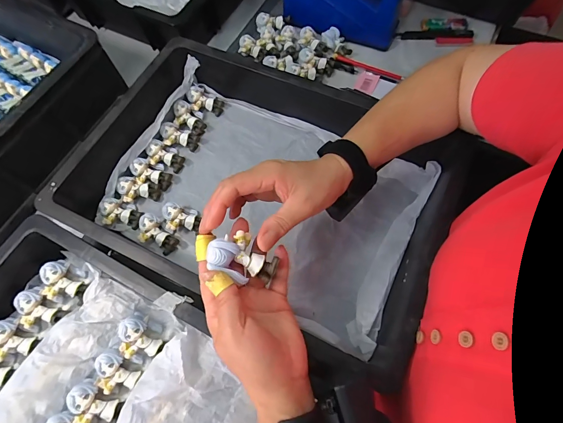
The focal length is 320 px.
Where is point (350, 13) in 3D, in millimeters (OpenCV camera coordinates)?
(108, -313, 505)

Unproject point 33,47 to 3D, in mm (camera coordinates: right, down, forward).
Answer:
(-417, -275, 537)

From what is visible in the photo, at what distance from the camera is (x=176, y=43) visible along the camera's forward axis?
474 mm

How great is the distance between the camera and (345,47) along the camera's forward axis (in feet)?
1.74

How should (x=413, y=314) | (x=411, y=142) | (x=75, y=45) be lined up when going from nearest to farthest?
1. (x=413, y=314)
2. (x=411, y=142)
3. (x=75, y=45)

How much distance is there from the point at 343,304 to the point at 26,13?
23.70 inches

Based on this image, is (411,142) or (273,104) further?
(273,104)

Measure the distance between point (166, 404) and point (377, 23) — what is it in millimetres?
593

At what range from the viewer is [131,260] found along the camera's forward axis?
0.34 metres

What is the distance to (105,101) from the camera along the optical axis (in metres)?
0.52

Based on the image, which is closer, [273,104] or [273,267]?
[273,267]

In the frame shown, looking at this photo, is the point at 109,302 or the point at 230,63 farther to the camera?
the point at 230,63

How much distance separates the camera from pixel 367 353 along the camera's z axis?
0.34 metres

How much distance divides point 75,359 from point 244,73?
41.2 centimetres

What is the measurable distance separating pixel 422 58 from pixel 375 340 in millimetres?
444

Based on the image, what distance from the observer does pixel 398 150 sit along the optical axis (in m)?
0.34

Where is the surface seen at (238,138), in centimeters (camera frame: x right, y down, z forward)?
(-6.8, -11.5, 50.4)

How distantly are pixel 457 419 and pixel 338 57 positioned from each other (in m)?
0.51

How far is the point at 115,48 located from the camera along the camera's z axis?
0.60 meters

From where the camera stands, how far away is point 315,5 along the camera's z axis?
0.52 metres

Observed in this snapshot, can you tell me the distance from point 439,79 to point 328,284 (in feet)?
0.86

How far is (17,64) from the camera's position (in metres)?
0.52

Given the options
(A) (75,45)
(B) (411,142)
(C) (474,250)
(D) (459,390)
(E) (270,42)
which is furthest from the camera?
(E) (270,42)
